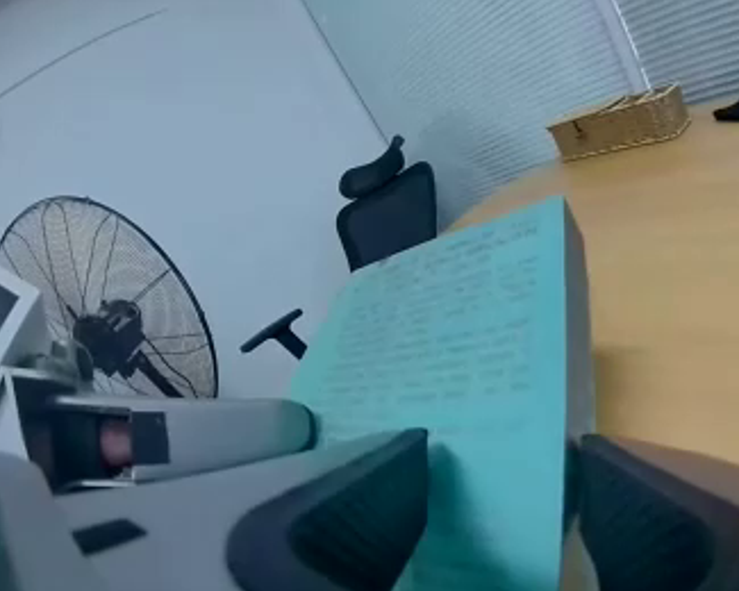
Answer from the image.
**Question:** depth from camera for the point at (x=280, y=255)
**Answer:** approximately 1430 mm

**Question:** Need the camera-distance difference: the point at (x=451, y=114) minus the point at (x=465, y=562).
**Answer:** approximately 998 mm

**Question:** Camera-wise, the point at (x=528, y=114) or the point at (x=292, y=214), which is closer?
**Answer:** the point at (x=528, y=114)

